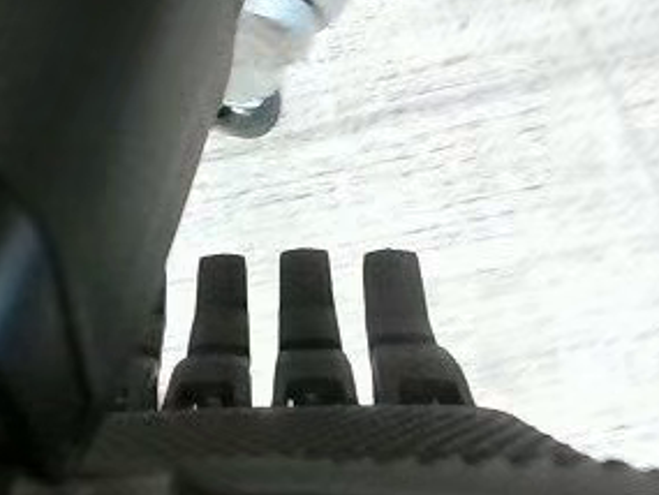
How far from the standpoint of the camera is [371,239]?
0.70 metres

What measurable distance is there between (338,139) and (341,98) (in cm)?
4.0

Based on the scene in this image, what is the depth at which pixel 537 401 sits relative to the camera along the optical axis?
73.4 cm

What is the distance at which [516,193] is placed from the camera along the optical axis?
0.71m

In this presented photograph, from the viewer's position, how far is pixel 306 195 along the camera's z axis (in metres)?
0.69

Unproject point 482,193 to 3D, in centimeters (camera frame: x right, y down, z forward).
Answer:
(14.2, -5.3, 71.0)

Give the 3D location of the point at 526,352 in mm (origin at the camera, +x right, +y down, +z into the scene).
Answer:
(185, 102, 729)

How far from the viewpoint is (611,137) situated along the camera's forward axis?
0.72 meters

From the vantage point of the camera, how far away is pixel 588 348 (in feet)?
2.41

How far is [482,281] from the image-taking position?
718mm

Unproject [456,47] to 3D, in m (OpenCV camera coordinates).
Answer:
(0.117, -0.191, 0.696)

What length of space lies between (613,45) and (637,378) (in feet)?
1.04

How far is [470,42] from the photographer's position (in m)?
0.70

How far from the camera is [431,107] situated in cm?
69.8
